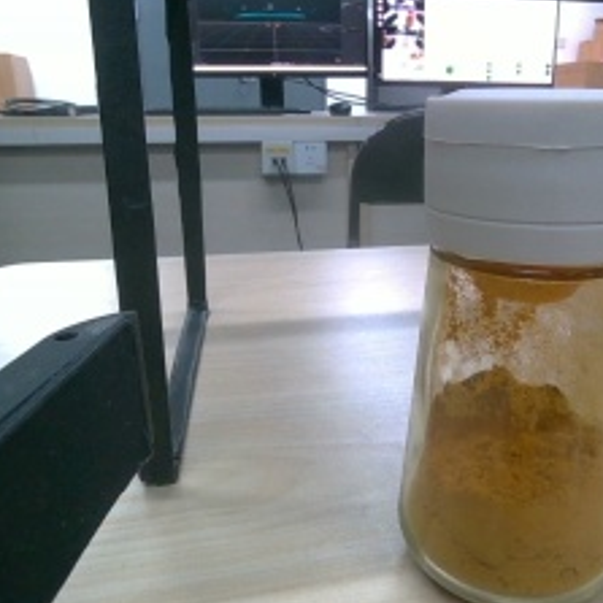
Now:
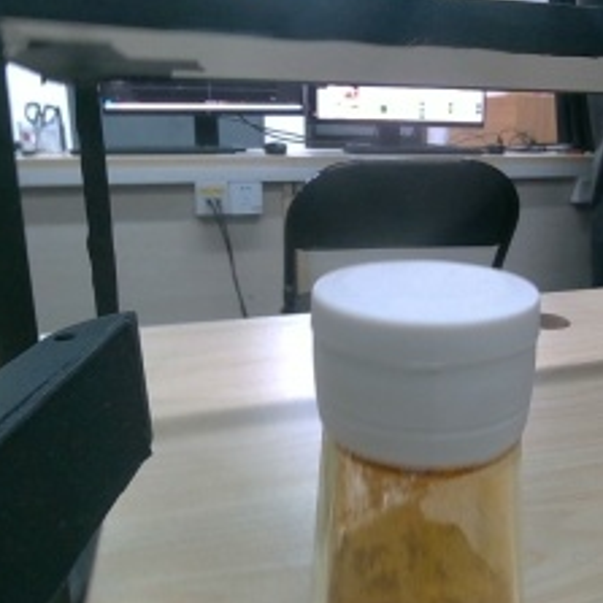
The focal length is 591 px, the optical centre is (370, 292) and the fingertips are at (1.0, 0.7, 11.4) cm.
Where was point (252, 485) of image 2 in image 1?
[332, 378]
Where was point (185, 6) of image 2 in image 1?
out of view
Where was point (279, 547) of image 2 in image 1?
[360, 427]
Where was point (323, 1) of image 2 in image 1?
out of view
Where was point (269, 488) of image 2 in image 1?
[348, 381]
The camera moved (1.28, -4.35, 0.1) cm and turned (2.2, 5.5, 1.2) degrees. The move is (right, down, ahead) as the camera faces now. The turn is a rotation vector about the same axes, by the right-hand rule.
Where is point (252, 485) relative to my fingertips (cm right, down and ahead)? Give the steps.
In image 1: (332, 378)
Lens distortion: small
Corrected for the turn = (332, 378) rotated by (-2.2, -5.5, -1.2) degrees = (276, 404)
Shift in y = 404 - 485 = -81 px
Pixels from centre = 404 - 292 = 112 px
Depth = (focal length * move down - pixels from centre * move ahead) / shift = (591 * (-4.35) - 112 * 0.1) / (-81) = (-2570.85 - 11.2) / (-81) = -2582.05 / (-81) = 31.9 cm
Right of the camera = (x - centre x) * depth / focal length = (252 - 370) * 31.9 / 591 = -6.4 cm
Down from the camera = (y - centre y) * depth / focal length = (485 - 292) * 31.9 / 591 = 10.4 cm
Offset = (right, down, depth) - fingertips = (-6.4, 10.4, 31.9) - (1.0, 0.7, 11.4) = (-7.4, 9.7, 20.5) cm
Between the fingers? no
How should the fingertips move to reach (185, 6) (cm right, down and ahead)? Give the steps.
In image 1: out of view, so can't triangulate
Depth ≈ 18.8 cm
Right of the camera = (x - centre x) * depth / focal length = (185 - 370) * 18.8 / 591 = -5.9 cm
Down from the camera = (y - centre y) * depth / focal length = (6 - 292) * 18.8 / 591 = -9.1 cm
Offset = (right, down, depth) - fingertips = (-5.9, -9.1, 18.8) - (1.0, 0.7, 11.4) = (-6.9, -9.8, 7.4) cm
Between the fingers? no
